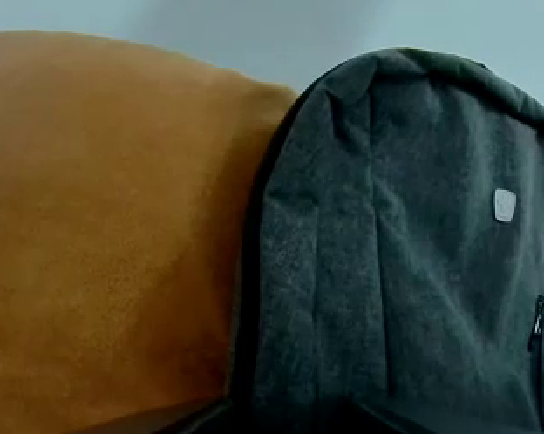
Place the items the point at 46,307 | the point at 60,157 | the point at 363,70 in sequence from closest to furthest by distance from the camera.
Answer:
1. the point at 46,307
2. the point at 60,157
3. the point at 363,70

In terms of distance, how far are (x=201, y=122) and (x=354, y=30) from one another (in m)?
0.260

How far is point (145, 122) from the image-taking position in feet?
0.404

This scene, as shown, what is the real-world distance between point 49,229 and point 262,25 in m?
0.276

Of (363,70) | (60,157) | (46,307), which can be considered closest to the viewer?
(46,307)

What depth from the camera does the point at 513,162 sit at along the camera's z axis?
5.35 inches

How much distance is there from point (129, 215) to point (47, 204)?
0.036 metres

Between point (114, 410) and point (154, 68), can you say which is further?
point (154, 68)

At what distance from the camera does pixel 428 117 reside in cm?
13.6

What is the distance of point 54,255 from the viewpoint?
90 millimetres

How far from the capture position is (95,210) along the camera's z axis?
10.3 cm

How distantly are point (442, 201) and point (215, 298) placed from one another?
0.129 m

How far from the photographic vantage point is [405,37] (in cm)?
29.3

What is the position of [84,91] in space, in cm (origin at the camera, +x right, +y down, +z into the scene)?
(-9.5, -6.7, 11.8)

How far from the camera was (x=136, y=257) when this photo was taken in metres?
0.104

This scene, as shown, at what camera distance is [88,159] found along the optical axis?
0.354ft

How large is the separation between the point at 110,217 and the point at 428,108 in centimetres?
17.2

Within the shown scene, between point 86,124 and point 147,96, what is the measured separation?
0.108 feet

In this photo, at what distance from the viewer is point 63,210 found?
0.097 metres

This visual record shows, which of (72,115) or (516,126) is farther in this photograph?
(516,126)

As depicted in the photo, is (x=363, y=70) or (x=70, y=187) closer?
(x=70, y=187)

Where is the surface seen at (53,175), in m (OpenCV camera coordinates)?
(-0.094, -0.022, 0.099)

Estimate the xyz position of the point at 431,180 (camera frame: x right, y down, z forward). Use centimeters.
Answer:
(8.5, -2.2, 13.0)
